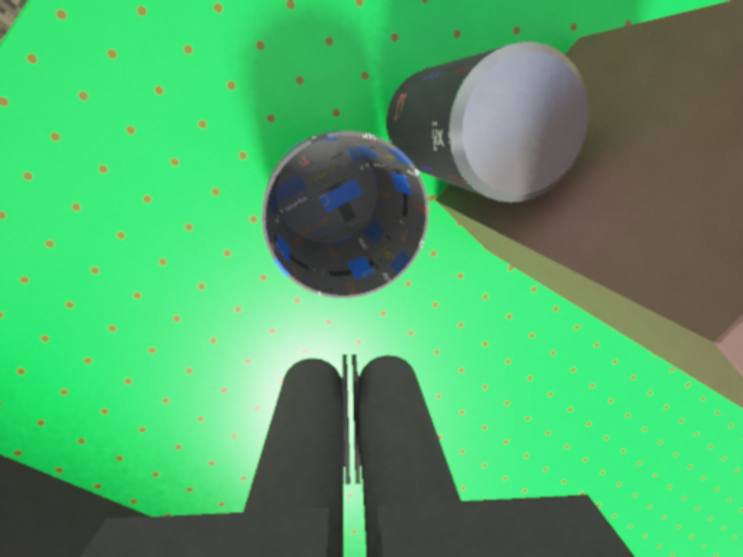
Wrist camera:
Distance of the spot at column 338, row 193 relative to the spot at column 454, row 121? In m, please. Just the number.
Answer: 0.128
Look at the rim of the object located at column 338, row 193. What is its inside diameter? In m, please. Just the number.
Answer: 0.080
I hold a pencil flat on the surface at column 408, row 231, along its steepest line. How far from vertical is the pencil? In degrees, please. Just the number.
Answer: 3
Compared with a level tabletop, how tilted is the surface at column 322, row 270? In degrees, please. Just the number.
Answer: 86
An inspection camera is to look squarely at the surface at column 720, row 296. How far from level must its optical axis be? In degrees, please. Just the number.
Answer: 0
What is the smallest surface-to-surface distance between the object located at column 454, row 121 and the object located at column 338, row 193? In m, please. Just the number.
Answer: 0.010
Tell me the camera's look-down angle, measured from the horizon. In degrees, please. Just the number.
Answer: 67
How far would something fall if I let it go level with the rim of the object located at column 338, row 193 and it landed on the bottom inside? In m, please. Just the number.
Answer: 0.083
